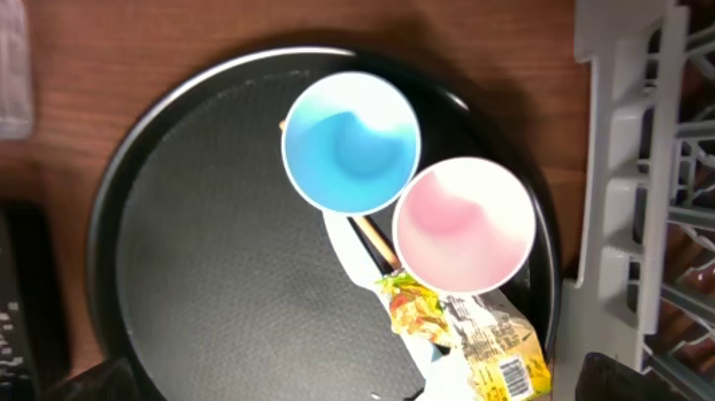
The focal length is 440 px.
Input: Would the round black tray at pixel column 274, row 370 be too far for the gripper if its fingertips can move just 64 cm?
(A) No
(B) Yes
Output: A
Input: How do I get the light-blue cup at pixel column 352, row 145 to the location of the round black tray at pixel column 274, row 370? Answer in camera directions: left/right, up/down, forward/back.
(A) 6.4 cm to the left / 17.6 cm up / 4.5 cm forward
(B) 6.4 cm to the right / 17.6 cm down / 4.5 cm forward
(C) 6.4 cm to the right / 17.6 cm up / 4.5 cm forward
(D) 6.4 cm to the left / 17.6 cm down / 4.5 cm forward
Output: D
